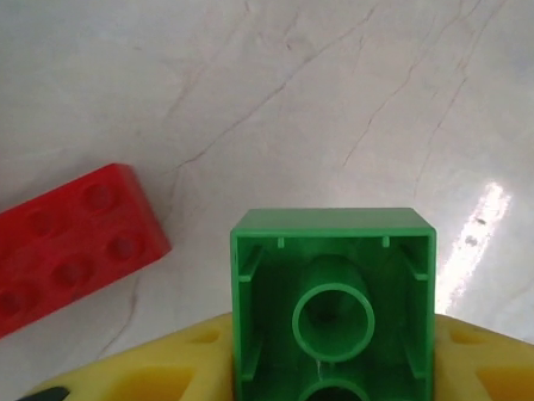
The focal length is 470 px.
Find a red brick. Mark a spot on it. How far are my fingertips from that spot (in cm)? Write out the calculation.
Where the fingertips would meet: pixel (334, 339), depth ≈ 9.3 cm
Red brick: pixel (53, 257), depth ≈ 13.1 cm
Ahead = object depth - fingertip depth = 13.1 - 9.3 = 3.8 cm
Right of the fingertips ≈ -7.9 cm
Down from the fingertips ≈ -0.9 cm
Straight-line distance = sqrt(ahead^2 + right^2 + down^2) = sqrt(3.8^2 + (-7.9)^2 + (-0.9)^2) = 8.8 cm
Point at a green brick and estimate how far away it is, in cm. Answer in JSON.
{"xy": [334, 328], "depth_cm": 8.1}
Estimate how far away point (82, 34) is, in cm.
15.4
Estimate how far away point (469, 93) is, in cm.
17.5
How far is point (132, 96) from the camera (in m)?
0.155
